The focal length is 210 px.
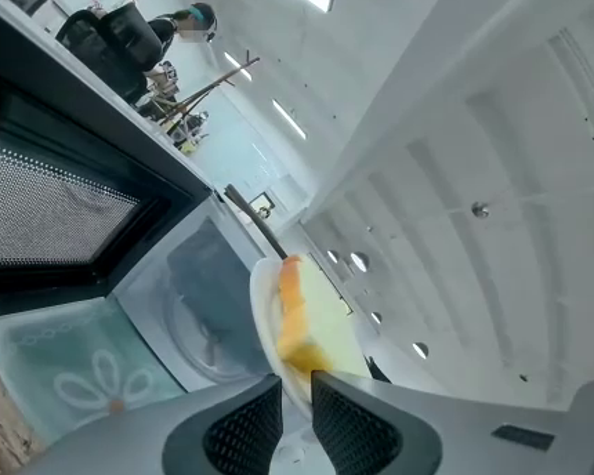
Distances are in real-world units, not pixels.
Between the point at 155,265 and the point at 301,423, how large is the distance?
325 millimetres

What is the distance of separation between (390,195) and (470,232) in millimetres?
1741

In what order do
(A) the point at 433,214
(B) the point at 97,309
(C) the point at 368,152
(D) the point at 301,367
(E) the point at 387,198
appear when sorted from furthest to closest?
(E) the point at 387,198, (A) the point at 433,214, (C) the point at 368,152, (B) the point at 97,309, (D) the point at 301,367

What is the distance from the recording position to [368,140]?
5.567 ft

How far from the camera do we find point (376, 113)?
4.609 feet

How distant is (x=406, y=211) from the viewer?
3966 millimetres

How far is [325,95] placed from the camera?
3.777 meters

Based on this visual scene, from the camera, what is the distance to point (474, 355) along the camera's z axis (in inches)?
145.15

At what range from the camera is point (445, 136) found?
2.353m

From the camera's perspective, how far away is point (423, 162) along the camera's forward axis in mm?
2969

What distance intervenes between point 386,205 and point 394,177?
0.797m

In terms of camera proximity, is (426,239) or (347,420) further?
(426,239)

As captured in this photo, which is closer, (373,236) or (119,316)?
(119,316)

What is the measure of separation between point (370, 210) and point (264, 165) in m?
2.807

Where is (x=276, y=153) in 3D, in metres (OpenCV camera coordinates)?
(-0.481, -2.069, 5.066)

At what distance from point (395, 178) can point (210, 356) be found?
419.8 centimetres

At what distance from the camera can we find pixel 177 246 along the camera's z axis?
278 mm

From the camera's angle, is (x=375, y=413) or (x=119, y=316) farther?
(x=119, y=316)

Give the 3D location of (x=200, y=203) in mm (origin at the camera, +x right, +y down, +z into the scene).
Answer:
(-121, -45, 252)

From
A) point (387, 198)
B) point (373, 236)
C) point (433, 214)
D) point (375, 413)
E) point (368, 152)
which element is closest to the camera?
point (375, 413)

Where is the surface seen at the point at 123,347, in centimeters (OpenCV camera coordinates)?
(-25.1, 14.9, 21.9)

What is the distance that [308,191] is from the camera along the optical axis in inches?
210.78

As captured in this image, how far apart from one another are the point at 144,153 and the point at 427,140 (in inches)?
137.02
